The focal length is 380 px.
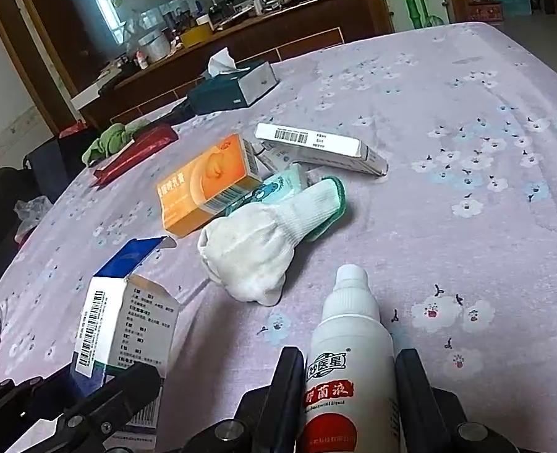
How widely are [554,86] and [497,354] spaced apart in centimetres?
33.6

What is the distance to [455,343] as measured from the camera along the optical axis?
168 mm

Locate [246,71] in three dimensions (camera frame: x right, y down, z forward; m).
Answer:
(-0.060, -0.257, 0.597)

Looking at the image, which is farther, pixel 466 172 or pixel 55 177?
pixel 55 177

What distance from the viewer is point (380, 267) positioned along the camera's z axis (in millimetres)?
231

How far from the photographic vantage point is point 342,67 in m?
0.599

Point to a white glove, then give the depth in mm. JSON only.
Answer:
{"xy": [267, 242], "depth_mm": 237}

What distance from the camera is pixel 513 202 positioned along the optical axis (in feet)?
0.729

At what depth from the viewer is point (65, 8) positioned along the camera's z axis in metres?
1.328

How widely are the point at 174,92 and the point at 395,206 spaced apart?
120.2 centimetres

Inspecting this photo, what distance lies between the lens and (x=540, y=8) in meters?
2.922

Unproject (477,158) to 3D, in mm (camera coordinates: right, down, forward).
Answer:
(159, -59, 276)

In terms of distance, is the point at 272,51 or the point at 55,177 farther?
the point at 55,177

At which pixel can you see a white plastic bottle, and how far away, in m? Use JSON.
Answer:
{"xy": [350, 390], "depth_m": 0.095}

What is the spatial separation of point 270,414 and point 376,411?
2.8 centimetres

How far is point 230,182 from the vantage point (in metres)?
0.317

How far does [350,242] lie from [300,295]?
0.052 m

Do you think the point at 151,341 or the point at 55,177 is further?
the point at 55,177

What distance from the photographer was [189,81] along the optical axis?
123.5 cm
